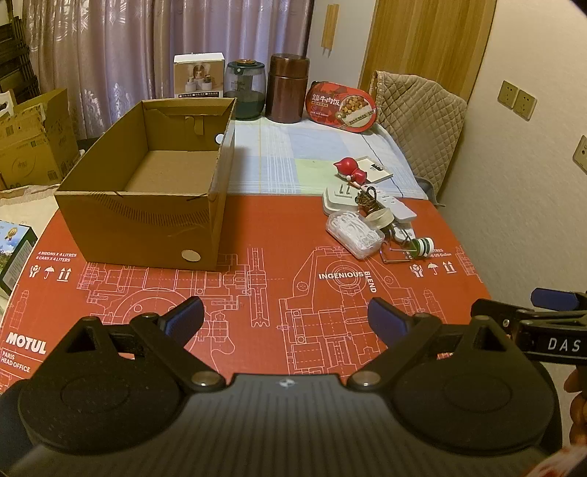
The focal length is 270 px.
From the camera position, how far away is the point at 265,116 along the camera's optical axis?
2.496 feet

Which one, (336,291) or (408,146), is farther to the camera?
(408,146)

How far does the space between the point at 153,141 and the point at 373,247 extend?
0.516 metres

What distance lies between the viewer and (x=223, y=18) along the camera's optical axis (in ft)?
3.742

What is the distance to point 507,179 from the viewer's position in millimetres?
723

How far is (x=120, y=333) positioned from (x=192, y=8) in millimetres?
1661

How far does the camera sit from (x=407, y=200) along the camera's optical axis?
0.544m

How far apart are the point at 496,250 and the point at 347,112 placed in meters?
0.731

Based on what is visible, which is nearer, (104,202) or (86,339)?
(86,339)

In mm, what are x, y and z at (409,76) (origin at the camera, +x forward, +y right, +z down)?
(732, 408, -520)

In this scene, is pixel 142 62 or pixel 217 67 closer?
pixel 217 67

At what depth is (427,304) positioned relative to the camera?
359mm

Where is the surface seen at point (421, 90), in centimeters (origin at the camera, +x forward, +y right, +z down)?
(75.7, 45.6, -48.3)

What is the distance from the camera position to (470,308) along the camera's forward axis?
0.357 m

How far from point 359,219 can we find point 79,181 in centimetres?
44.0

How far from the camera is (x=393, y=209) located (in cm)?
45.5

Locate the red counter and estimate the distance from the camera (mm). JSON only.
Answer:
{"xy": [256, 235], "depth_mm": 424}

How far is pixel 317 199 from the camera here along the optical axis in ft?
1.667
